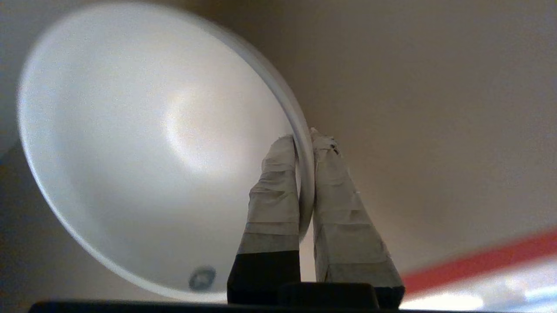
From the camera, how far is pixel (245, 28)?
about 195 millimetres
From the camera, how far is pixel (301, 13)?
about 172 millimetres
From the camera, how far is pixel (236, 20)?
about 198 millimetres
